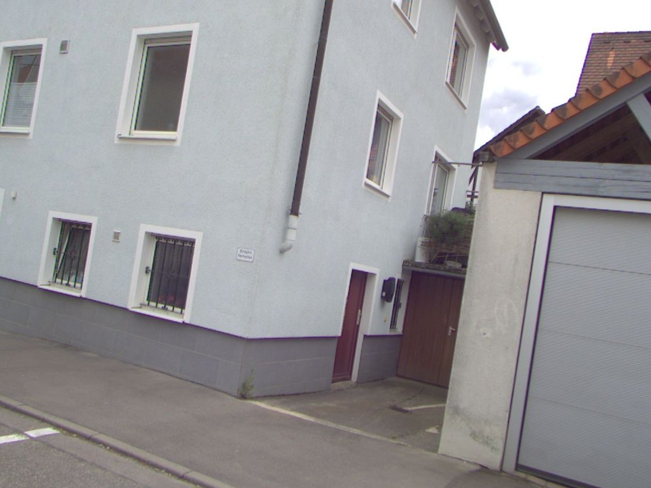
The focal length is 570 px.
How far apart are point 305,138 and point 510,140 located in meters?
2.48

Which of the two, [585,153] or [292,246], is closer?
[585,153]

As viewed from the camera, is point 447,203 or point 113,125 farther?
point 447,203

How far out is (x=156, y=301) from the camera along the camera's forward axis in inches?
306

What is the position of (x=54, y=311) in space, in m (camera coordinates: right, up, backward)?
(-3.97, -0.95, -8.20)

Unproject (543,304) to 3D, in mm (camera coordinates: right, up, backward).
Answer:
(1968, -535, -5299)

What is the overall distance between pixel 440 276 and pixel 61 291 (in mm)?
6748

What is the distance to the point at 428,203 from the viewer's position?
11.6 meters

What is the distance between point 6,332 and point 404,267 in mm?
6827

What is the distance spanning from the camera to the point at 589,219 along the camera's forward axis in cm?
539

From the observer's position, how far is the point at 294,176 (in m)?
7.03

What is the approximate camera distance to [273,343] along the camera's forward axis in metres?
7.15

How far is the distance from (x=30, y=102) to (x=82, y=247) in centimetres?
278

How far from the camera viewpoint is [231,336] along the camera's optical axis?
6.74 m

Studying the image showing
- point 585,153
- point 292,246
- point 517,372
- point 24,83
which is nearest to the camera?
point 517,372

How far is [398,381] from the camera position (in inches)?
425

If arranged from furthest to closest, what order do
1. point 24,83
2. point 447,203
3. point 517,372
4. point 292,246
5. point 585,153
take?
point 447,203 > point 24,83 > point 292,246 > point 585,153 > point 517,372

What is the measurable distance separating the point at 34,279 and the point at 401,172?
6.21m

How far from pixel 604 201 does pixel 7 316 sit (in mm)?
8265

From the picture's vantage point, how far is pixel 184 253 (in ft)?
24.4

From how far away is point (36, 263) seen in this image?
839 centimetres

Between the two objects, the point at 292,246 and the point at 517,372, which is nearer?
the point at 517,372

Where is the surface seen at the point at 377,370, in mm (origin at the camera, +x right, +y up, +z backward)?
(934, -2209, -10378)
